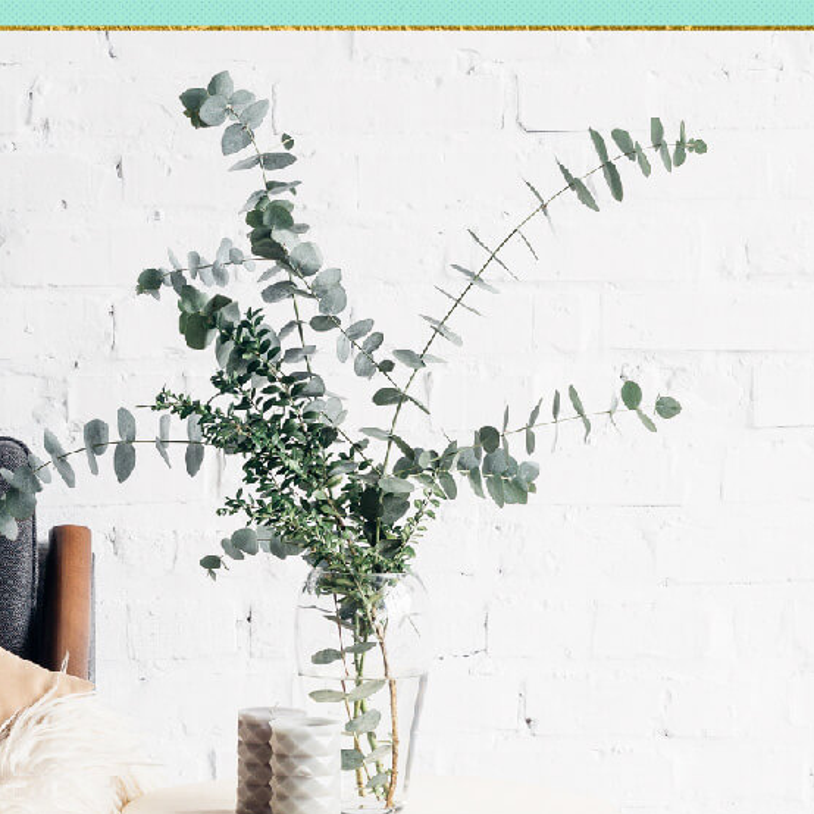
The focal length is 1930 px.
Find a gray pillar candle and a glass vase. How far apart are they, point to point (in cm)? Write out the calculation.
Gray pillar candle: at (306, 773), depth ≈ 184.3 cm
Glass vase: at (365, 676), depth ≈ 189.5 cm
Difference in the image plane ≈ 10.8 cm
Depth difference = 189.5 − 184.3 = 5.2 cm
Straight-line distance = √(difference in the image plane² + depth difference²) = √(10.8² + 5.2²) = 12.0 cm
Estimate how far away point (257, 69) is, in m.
2.353
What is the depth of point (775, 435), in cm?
233.7
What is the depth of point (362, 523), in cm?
189.9
